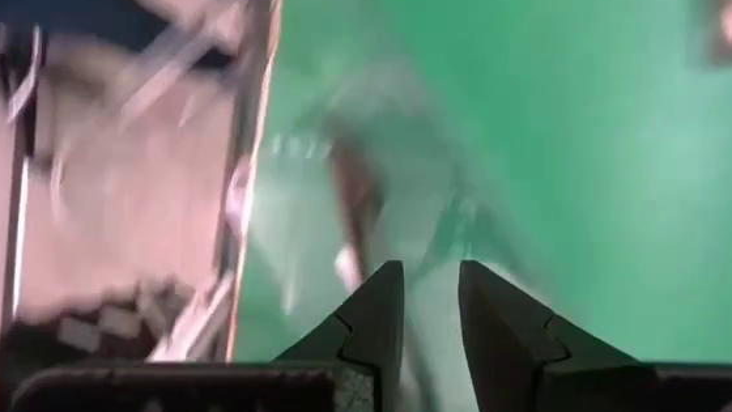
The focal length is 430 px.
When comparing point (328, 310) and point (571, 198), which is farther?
point (328, 310)

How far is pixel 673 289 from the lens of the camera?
20.5 cm

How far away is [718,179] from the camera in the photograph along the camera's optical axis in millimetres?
198

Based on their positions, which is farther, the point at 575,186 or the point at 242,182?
the point at 242,182

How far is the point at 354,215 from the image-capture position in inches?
10.44

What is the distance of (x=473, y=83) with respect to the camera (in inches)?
9.39

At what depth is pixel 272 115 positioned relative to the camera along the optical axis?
285 mm

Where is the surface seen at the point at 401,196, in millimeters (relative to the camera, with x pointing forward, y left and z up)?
(255, -22, 5)

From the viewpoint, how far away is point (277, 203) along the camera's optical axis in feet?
0.94

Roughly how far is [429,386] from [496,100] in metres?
0.17

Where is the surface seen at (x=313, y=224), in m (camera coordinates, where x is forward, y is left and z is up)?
(0.276, 0.034, -0.012)

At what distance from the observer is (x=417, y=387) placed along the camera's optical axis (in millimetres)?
252

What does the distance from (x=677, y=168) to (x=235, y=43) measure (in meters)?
0.28

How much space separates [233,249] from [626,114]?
0.26 metres

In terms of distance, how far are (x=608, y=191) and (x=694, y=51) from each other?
3.11 inches

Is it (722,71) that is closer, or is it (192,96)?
(722,71)

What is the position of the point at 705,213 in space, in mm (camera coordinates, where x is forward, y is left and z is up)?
(200, -168, -4)

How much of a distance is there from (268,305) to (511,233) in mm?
166

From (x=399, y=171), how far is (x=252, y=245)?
11.5cm

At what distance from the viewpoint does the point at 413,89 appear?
0.823ft

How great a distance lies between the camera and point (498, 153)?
23.4cm
